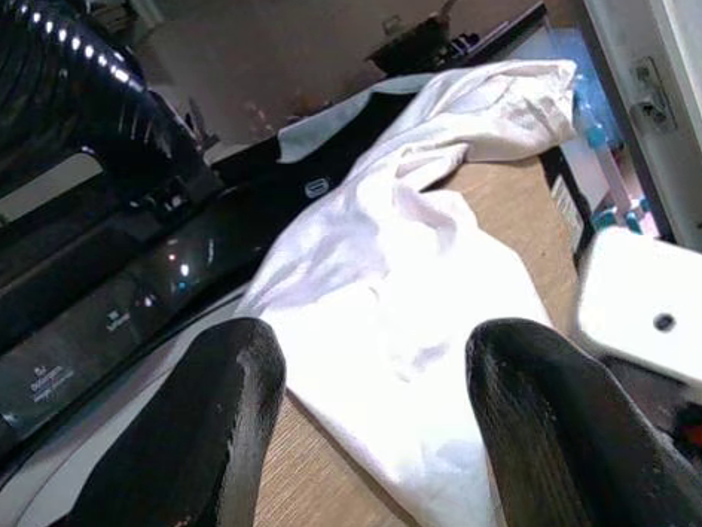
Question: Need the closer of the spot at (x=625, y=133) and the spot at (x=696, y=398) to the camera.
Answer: The spot at (x=696, y=398).

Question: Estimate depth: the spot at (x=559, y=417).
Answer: About 7.0 centimeters.

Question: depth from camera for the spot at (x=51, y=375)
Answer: About 56.7 centimeters.

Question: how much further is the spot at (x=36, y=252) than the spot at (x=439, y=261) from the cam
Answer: About 28.3 centimeters.

